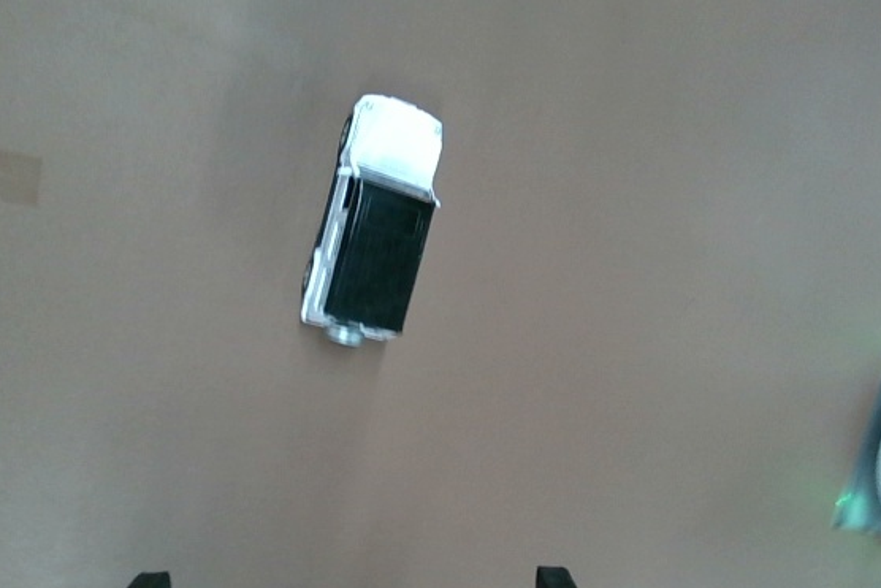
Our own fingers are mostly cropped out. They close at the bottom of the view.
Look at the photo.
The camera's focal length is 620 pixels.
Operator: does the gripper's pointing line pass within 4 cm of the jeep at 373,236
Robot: no
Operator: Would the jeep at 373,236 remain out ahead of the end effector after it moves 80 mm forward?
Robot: yes
